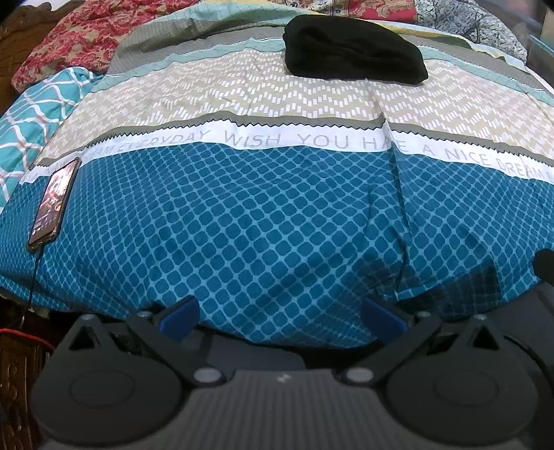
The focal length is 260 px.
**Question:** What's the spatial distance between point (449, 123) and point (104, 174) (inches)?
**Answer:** 17.6 inches

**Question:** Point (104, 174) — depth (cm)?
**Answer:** 26.1 centimetres

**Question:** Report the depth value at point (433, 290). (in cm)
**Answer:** 17.2 centimetres

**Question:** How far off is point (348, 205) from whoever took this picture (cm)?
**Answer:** 20.3 centimetres

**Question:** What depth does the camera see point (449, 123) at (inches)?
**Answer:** 10.3 inches

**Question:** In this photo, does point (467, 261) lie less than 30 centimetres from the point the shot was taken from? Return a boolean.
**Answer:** true

